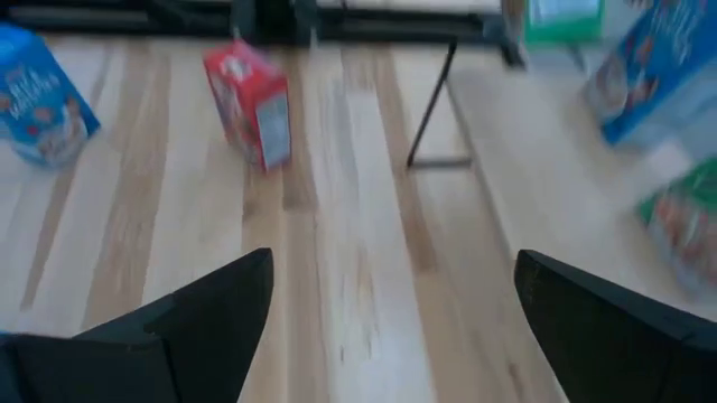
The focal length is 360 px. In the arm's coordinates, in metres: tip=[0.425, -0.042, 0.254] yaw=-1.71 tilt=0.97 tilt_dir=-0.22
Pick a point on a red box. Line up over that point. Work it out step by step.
Red box: at (251, 105)
Spot straight below the gripper: (340, 389)
Error right in the picture: about -0.099 m
Error up in the picture: about 0.214 m
Picture right, in the arm's axes = (cos(yaw), sin(yaw)) = (cos(-1.71), sin(-1.71)) = (-0.139, -0.990)
Picture up, in the arm's axes = (-sin(yaw), cos(yaw)) = (0.990, -0.139)
Move = error right * picture right + error up * picture up = -0.099 * (-0.139, -0.990) + 0.214 * (0.990, -0.139) = (0.226, 0.068) m
Target = tip + move = (0.425, -0.042) + (0.226, 0.068) = (0.651, 0.026) m
Distance to move = sqrt(0.226^2 + 0.068^2) = 0.236 m
Lined up already (within 0.02 m)? 0.236 >= 0.02, so no
